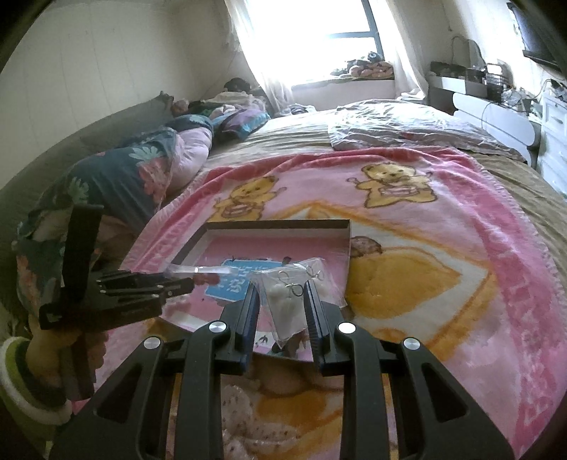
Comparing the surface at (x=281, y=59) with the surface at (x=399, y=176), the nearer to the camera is the surface at (x=399, y=176).
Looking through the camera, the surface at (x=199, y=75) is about 222.0 cm away.
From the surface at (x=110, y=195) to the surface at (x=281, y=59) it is 260.1 cm.
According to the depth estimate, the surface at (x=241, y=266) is 36.3 cm from the camera.
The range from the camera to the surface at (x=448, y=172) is 41.3 cm.
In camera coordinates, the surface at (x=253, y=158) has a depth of 86.8 cm.
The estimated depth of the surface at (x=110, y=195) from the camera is 45.2 cm.
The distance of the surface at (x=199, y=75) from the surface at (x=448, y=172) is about 309.0 cm.
